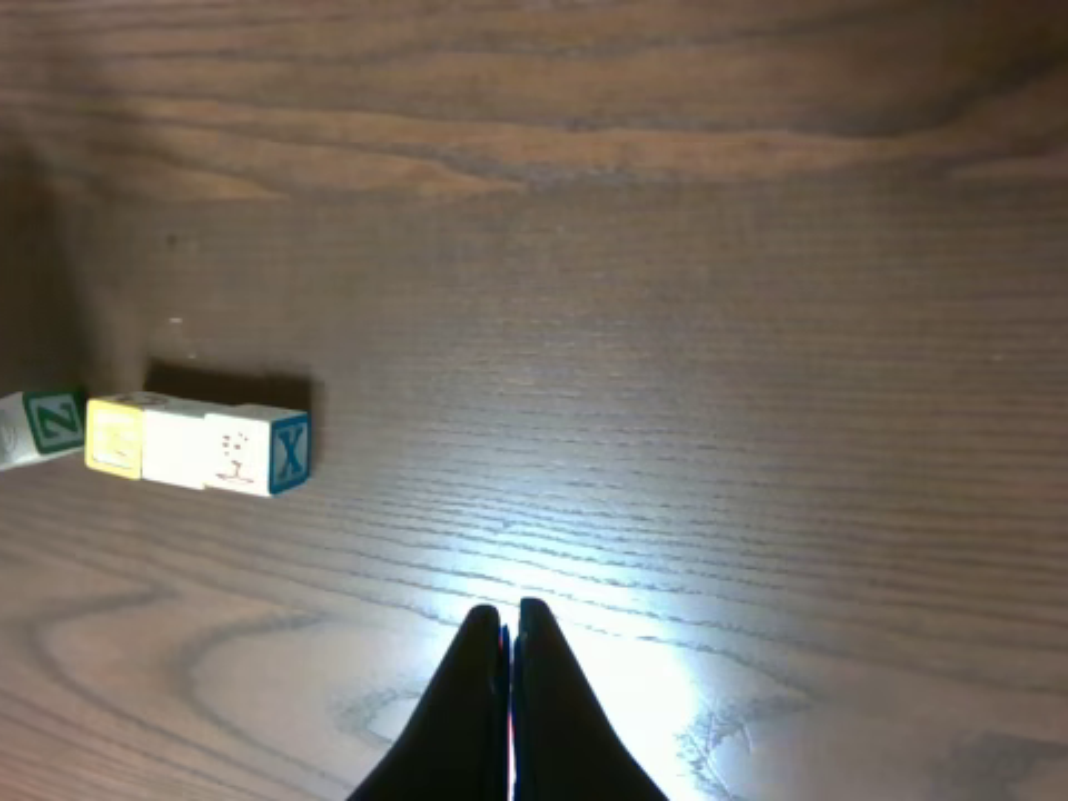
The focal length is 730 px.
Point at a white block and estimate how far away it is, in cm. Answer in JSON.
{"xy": [259, 434], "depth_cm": 27.9}
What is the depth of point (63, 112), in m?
0.328
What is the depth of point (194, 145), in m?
0.309
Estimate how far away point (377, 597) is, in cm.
30.5
